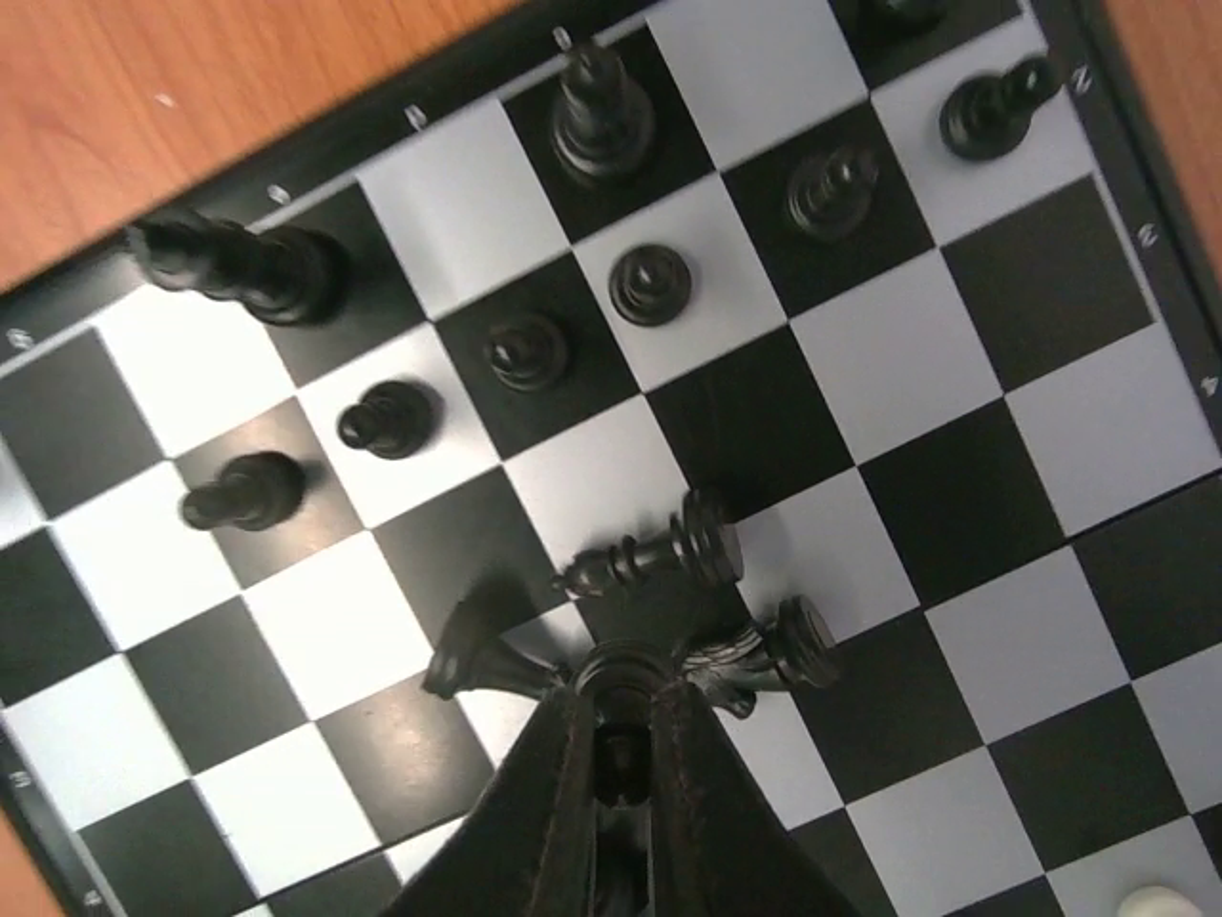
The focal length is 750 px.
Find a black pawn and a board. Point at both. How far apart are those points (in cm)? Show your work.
Black pawn: at (986, 113), depth ≈ 13.1 cm
Board: at (948, 411), depth ≈ 14.6 cm
Difference in the image plane ≈ 5.2 cm
Depth difference = 14.6 - 13.1 = 1.5 cm
Total distance = √(difference in the image plane² + depth difference²) = √(5.2² + 1.5²) = 5.4 cm
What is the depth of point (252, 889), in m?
0.166
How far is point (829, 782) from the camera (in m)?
0.155
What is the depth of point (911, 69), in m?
0.139
